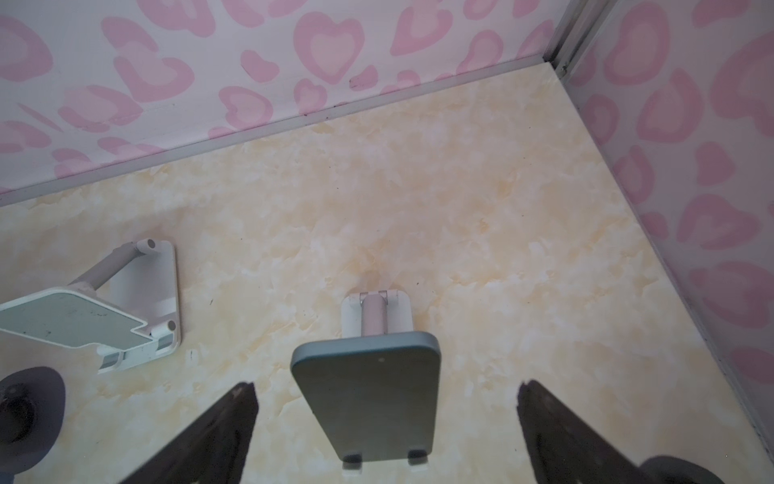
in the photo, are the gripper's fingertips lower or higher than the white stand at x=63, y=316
lower
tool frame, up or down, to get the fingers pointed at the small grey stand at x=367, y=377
down
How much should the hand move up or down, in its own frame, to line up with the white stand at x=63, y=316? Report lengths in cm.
down 4.5 centimetres
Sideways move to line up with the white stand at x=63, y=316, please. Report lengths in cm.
left 23.1 centimetres
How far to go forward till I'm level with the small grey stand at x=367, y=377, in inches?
1.2 inches
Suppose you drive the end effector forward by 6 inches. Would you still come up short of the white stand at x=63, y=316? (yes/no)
no
